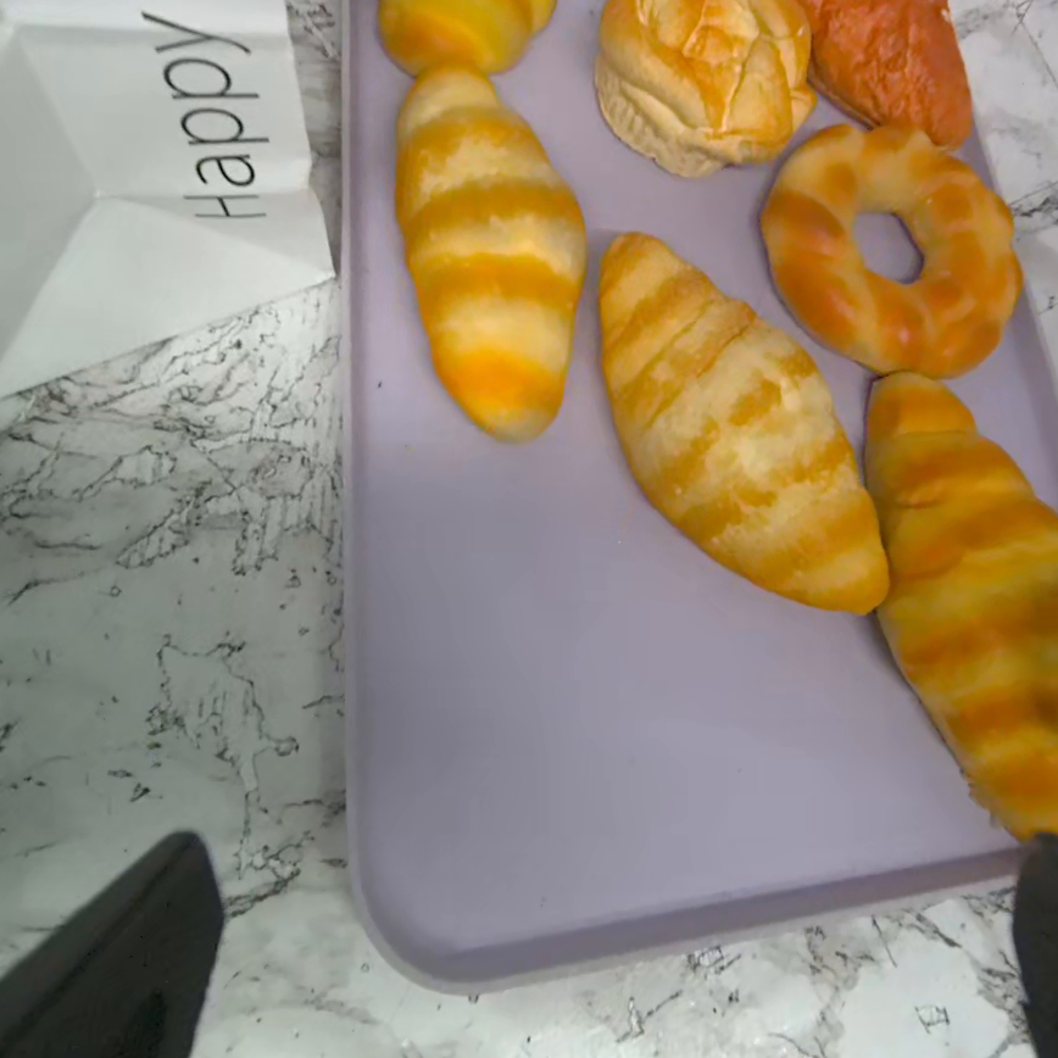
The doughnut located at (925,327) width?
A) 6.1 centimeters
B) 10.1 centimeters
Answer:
B
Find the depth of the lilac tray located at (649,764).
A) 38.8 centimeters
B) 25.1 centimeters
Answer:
B
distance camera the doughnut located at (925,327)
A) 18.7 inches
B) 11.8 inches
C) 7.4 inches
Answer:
B
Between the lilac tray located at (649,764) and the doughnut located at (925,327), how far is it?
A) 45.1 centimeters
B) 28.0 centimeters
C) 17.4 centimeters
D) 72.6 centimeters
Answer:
C
